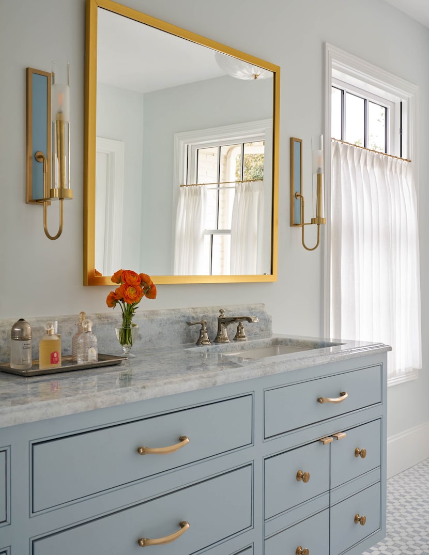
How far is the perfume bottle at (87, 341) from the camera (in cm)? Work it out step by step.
Edges: (87, 319), (87, 363)
True span ≈ 12.7 cm
Apparent span = 363 - 319 = 44 px
Focal length ≈ 570 px
Distance = focal length × true span / apparent span = 570 × 12.7 / 44 = 164.5 cm
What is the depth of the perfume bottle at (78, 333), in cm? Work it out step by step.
Edges: (83, 311), (72, 359)
True span ≈ 14.4 cm
Apparent span = √((83 - 72)² + (359 - 311)²) = 49 px
Distance = focal length × true span / apparent span = 570 × 14.4 / 49 = 167.5 cm
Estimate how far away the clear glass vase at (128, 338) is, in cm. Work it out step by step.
Edges: (131, 323), (131, 357)
True span ≈ 10.8 cm
Apparent span = 357 - 323 = 34 px
Distance = focal length × true span / apparent span = 570 × 10.8 / 34 = 181.1 cm
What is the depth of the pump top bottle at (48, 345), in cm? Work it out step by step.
Edges: (50, 322), (50, 368)
True span ≈ 12.5 cm
Apparent span = 368 - 322 = 46 px
Distance = focal length × true span / apparent span = 570 × 12.5 / 46 = 154.9 cm
